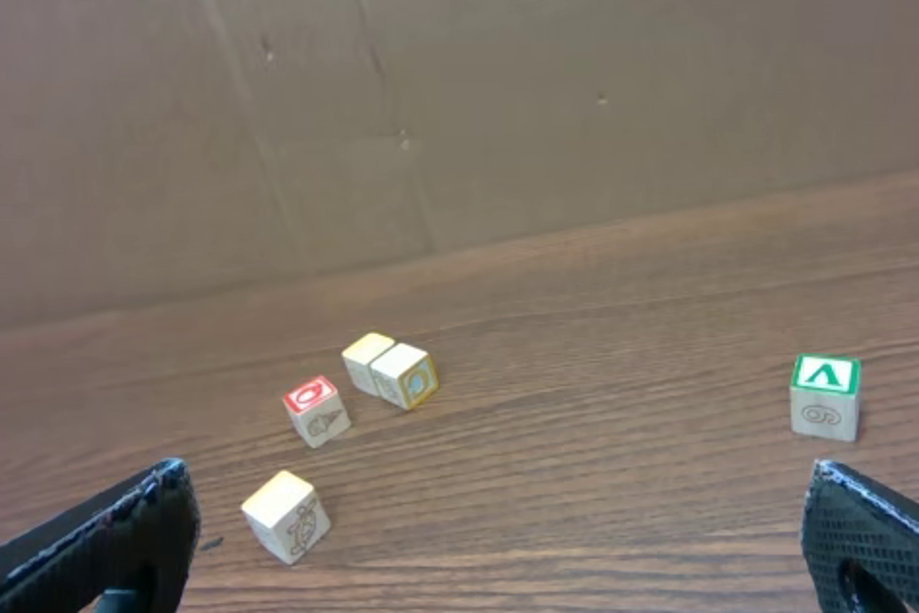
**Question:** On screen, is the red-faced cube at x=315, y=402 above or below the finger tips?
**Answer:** In the photo, the red-faced cube at x=315, y=402 is above the finger tips.

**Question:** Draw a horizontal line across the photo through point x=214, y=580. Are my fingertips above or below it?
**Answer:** The fingertips appear above point x=214, y=580 in the photo.

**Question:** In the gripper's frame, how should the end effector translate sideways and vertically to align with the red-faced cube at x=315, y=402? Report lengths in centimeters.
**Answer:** Aligning the claw with the red-faced cube at x=315, y=402 in the gripper's frame takes 12cm to the left and 18cm down.

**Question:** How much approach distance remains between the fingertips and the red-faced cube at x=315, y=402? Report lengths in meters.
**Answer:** Along where the gripper points, the separation between its tips and the red-faced cube at x=315, y=402 is 0.26m.

